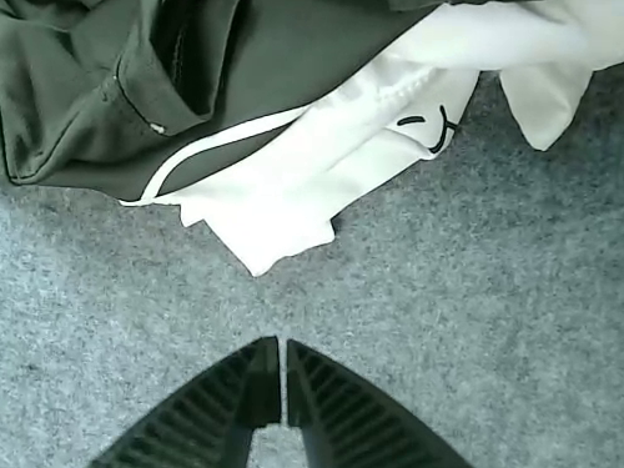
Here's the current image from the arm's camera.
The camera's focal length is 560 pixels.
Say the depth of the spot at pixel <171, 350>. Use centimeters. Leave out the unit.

26

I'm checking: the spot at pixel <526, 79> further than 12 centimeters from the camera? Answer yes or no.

Yes

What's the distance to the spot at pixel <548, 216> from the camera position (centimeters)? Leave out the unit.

22

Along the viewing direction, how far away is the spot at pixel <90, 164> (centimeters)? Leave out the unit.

21

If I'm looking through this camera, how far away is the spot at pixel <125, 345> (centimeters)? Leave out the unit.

26

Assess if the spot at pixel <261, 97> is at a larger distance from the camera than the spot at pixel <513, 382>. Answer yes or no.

No

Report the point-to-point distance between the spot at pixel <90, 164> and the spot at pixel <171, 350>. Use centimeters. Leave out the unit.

10

